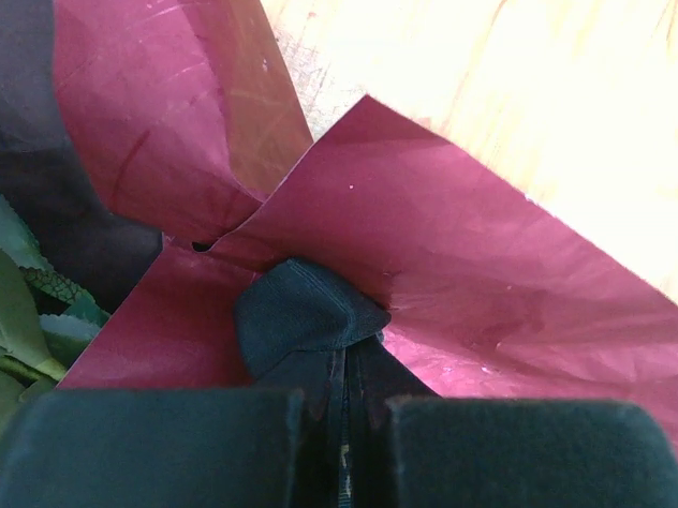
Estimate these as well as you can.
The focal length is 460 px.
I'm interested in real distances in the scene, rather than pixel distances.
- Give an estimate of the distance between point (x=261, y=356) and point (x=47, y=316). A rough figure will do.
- 63mm
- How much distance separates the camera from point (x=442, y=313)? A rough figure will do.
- 145mm
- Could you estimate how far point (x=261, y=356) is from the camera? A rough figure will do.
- 116mm
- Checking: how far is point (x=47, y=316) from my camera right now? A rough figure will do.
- 128mm
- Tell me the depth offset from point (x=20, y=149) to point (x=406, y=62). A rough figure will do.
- 24mm
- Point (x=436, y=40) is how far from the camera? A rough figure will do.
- 146mm
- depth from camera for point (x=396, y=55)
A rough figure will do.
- 144mm
